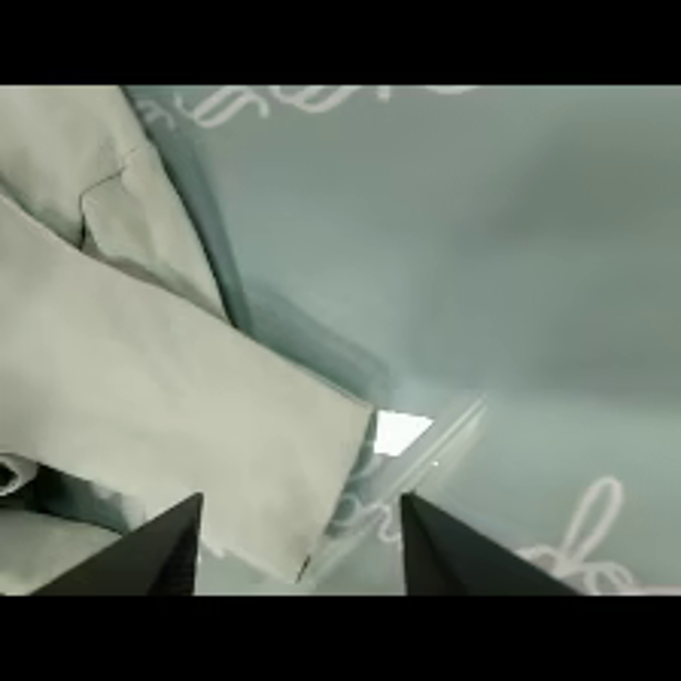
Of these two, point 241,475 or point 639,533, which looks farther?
point 241,475

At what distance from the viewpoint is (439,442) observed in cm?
17.9

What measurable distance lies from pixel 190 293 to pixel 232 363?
2.6 centimetres

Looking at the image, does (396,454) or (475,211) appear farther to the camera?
(396,454)

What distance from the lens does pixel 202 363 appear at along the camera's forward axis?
0.228 m

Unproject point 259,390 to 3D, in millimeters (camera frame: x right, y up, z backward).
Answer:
(-11, -4, -216)

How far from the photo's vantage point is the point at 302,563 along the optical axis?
0.792 feet

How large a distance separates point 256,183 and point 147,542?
0.310 feet

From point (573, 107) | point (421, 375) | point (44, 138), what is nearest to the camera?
point (573, 107)

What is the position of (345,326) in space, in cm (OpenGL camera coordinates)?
(1.3, 1.4, -18.3)

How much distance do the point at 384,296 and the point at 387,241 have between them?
0.014 m

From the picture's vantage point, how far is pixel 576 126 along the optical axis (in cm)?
12.7

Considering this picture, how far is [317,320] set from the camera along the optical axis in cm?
18.9

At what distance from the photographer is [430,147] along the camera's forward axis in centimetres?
14.7

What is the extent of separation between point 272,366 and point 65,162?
10.1 cm

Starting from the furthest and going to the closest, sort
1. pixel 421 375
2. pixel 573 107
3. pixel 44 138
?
1. pixel 44 138
2. pixel 421 375
3. pixel 573 107

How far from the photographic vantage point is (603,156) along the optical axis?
126mm

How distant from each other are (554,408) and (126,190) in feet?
0.480

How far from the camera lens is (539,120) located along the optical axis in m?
0.131

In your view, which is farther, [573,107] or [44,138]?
[44,138]

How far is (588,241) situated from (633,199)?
0.011m

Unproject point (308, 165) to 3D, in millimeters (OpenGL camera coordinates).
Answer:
(3, 52, -169)

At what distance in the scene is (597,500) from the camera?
0.157 meters
